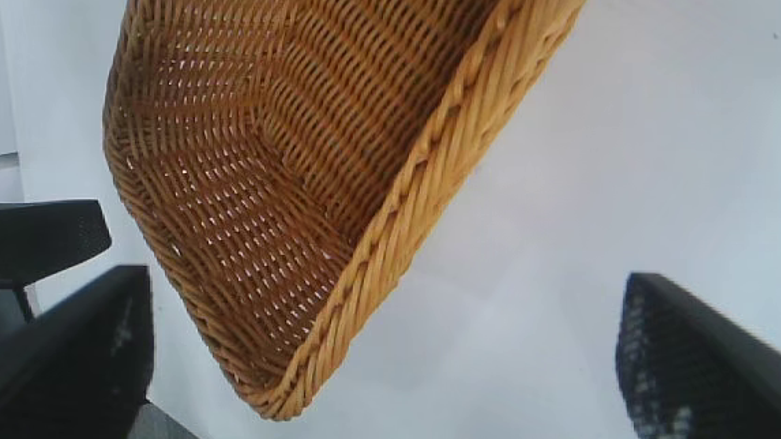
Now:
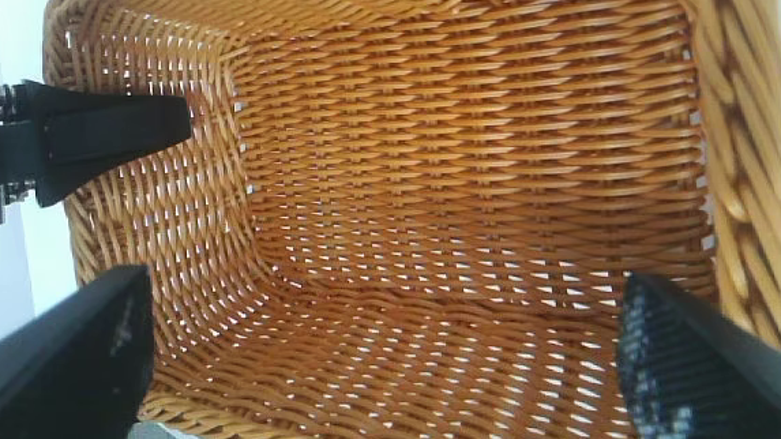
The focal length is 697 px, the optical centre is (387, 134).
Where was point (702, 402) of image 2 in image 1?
on the gripper
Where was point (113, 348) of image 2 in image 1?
on the gripper
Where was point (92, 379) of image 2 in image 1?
on the gripper
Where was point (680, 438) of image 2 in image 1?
on the gripper
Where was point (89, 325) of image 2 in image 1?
on the gripper
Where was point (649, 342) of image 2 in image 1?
on the gripper
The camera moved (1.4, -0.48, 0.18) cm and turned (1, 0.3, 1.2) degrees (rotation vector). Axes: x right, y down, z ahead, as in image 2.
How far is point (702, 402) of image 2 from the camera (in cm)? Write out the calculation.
In image 1: it moves with the camera, so can't triangulate
Estimated depth ≈ 9.4 cm
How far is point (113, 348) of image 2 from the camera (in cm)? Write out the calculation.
In image 1: it moves with the camera, so can't triangulate
Estimated depth ≈ 10.4 cm
